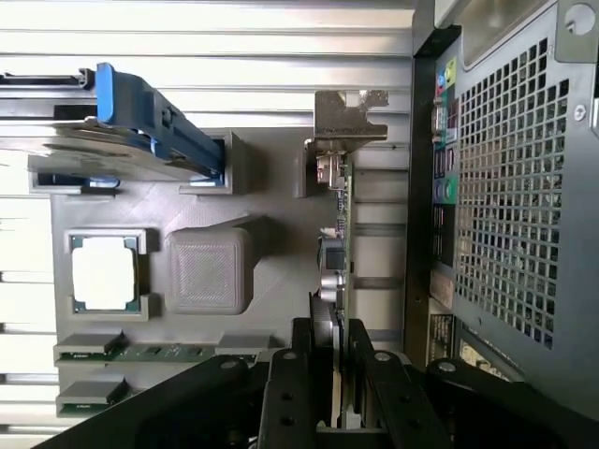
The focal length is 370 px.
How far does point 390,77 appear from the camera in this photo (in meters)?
0.262

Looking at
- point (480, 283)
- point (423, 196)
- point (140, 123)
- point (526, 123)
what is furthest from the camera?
point (423, 196)

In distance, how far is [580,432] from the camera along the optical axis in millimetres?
73

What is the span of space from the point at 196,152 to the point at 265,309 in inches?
5.21

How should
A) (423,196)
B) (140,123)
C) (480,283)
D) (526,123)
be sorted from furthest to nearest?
1. (423,196)
2. (480,283)
3. (526,123)
4. (140,123)

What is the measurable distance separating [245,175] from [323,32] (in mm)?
116

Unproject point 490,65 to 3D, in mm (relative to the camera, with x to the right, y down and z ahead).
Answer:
(89, -76, 170)

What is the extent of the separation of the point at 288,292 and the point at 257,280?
2.4cm

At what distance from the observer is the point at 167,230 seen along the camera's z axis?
0.864 feet

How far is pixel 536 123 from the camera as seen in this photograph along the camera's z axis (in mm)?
136

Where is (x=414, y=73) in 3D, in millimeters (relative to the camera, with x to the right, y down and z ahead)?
(76, -103, 241)

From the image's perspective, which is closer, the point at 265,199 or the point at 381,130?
the point at 381,130

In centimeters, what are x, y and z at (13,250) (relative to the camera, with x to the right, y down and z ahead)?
(-21.4, 1.6, 27.4)

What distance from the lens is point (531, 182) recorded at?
0.138m

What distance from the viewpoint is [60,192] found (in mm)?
227

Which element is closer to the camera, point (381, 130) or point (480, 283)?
point (381, 130)

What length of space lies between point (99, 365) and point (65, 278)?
2.73 inches

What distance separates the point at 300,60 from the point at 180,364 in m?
0.228

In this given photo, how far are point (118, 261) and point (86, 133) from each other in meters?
0.155

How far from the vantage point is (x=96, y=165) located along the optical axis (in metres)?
0.181

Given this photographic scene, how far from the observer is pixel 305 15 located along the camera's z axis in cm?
25.9

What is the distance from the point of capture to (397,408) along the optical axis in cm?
8.0

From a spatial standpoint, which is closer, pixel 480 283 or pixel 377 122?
pixel 480 283
